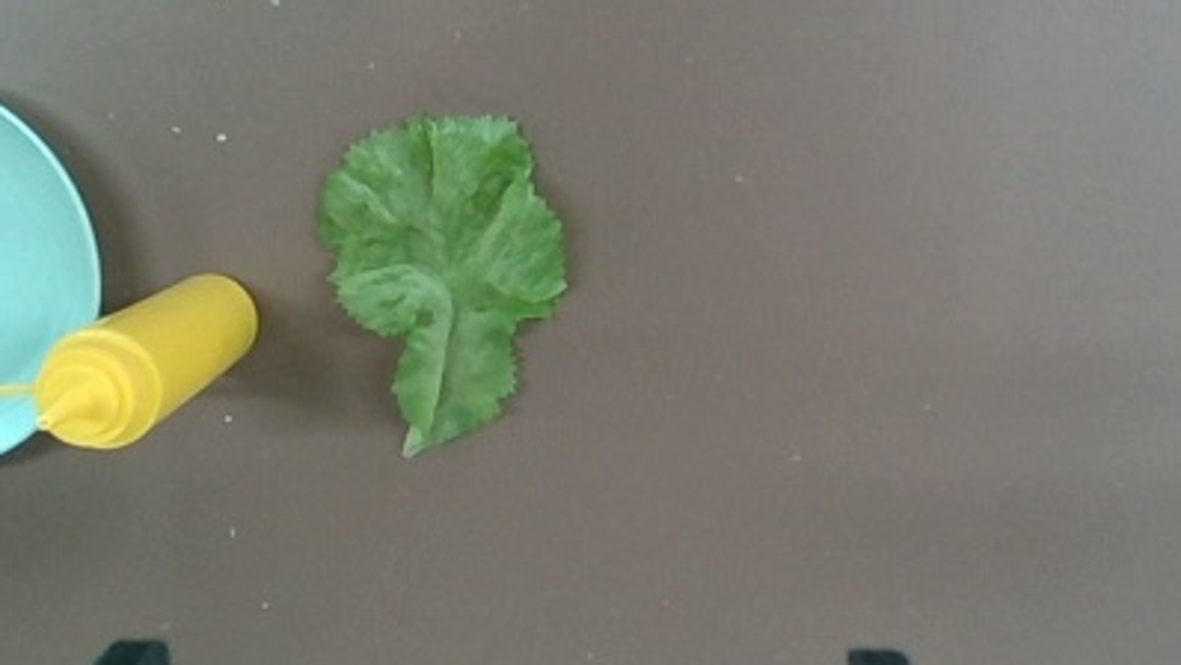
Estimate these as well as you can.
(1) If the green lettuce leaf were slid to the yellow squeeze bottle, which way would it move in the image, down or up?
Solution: down
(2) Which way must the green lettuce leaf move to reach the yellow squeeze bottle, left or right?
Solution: left
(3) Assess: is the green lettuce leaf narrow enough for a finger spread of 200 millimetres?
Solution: Yes
